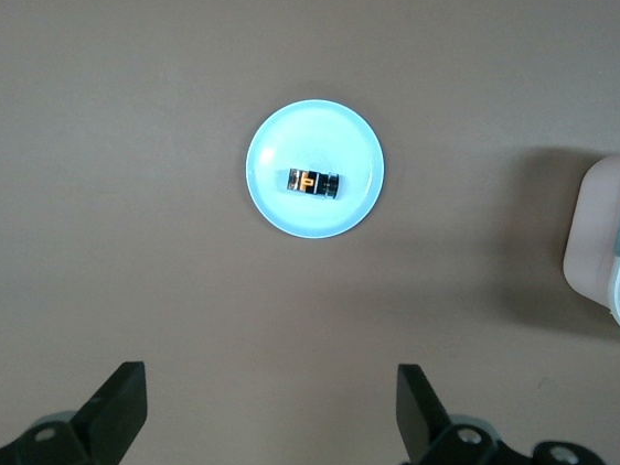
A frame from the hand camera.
**Question:** Estimate the real-world distance between point (100, 94) and point (453, 75).
**Answer:** Best guess: 48.8 centimeters.

**Question:** Point (534, 463) or point (60, 90): which one is farther away from the camera?
**Answer:** Point (60, 90) is more distant.

**Question:** Please report the distance between the lens and point (453, 75).
**Answer:** 58.4 centimeters.

**Question:** What is the distance between the camera and point (592, 17)?
**Answer:** Roughly 57.8 centimeters from the viewpoint.

**Question:** Tell me the distance from the viewpoint to point (452, 315).
**Answer:** Around 62.2 centimeters.

